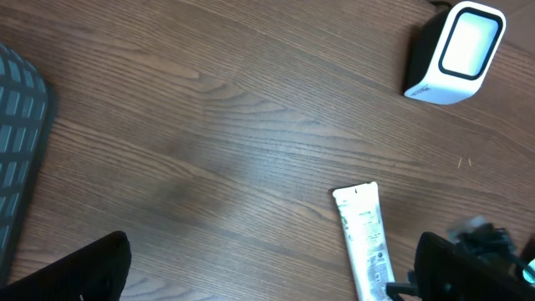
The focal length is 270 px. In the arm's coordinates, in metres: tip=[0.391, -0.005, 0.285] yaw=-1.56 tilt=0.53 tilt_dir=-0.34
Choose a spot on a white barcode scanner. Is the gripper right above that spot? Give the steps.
White barcode scanner: at (454, 49)
Going straight down, the gripper lands at: (226, 182)
Error right in the picture ≈ 0.297 m
Error up in the picture ≈ 0.183 m
Picture right, in the arm's axes = (cos(yaw), sin(yaw)) = (cos(-1.56), sin(-1.56)) = (0.011, -1.000)
Picture up, in the arm's axes = (-sin(yaw), cos(yaw)) = (1.000, 0.011)
Move = error right · picture right + error up · picture up = 0.297 · (0.011, -1.000) + 0.183 · (1.000, 0.011) = (0.186, -0.295) m
Target = tip + move = (0.391, -0.005) + (0.186, -0.295) = (0.577, -0.300) m
Distance to move = √(0.186² + (-0.295)²) = 0.349 m
Lined up (within 0.02 m)? 0.349 ≥ 0.02, so no
